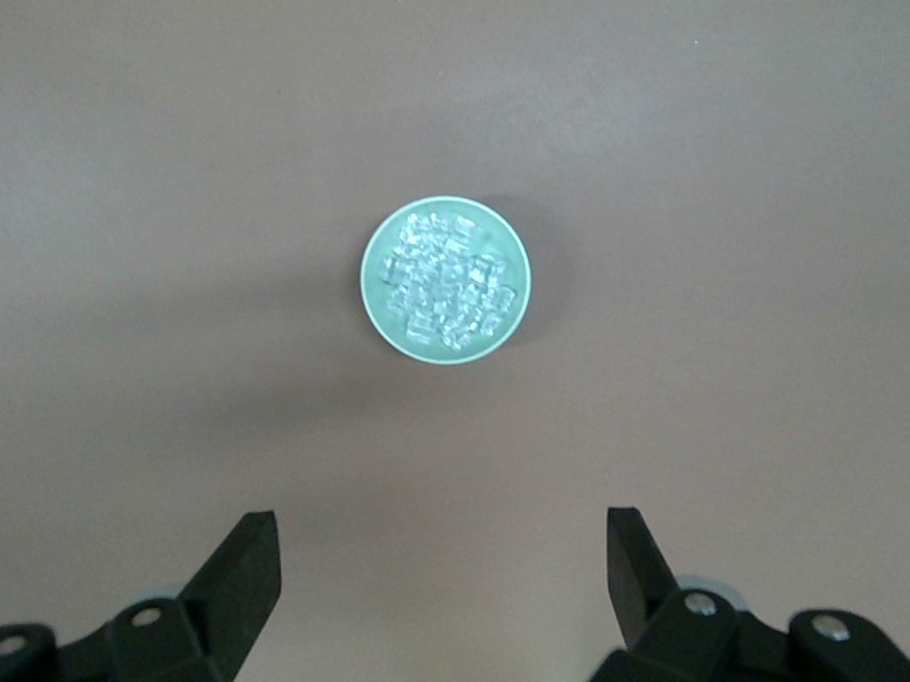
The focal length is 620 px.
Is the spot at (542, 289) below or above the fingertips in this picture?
above
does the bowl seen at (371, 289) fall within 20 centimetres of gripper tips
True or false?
false
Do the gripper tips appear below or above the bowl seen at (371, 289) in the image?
below
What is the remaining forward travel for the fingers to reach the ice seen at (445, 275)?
36.4 centimetres
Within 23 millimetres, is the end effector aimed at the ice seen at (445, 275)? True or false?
false
